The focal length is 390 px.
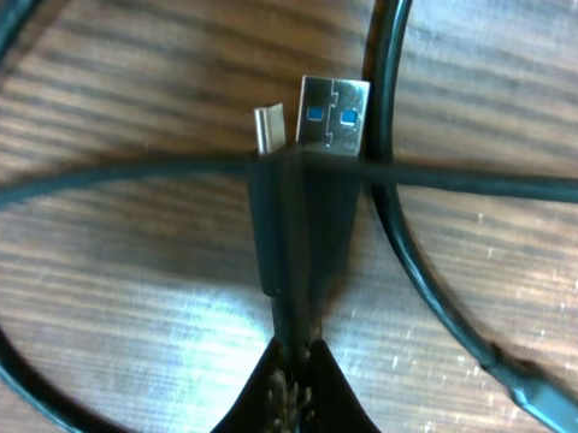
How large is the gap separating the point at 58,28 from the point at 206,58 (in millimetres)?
26

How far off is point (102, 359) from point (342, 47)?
93 millimetres

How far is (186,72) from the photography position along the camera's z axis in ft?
0.233

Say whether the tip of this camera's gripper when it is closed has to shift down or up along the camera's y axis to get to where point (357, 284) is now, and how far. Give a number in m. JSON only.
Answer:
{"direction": "up", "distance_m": 0.018}

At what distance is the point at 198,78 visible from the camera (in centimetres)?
7.2

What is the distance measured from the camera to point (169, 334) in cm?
9.7

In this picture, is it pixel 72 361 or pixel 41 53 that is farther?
pixel 72 361

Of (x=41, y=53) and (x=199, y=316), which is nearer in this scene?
(x=41, y=53)

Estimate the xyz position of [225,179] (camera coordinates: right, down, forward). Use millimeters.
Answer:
(-13, -7, 80)

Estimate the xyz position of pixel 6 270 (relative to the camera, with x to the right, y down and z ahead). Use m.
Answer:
(-0.064, 0.012, 0.090)

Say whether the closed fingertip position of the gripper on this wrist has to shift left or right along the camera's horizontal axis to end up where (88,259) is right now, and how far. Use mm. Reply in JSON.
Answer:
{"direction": "left", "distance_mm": 47}

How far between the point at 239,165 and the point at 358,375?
6.4cm

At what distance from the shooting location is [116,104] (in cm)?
7.4

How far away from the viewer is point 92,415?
109mm

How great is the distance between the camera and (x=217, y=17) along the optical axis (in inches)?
2.64

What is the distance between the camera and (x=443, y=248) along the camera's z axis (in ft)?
0.279

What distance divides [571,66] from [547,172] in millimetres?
20

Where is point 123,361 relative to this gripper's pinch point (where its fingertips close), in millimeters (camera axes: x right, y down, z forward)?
(-45, 3, 6)

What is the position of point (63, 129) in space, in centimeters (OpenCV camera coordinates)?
(-4.3, -1.7, 7.6)

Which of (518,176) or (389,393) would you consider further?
(389,393)

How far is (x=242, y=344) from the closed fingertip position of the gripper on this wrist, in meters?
0.014

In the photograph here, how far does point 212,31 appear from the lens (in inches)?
2.68

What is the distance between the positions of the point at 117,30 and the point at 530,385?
0.124 meters

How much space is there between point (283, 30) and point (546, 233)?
2.73 inches

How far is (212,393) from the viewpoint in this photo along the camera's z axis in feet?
0.346
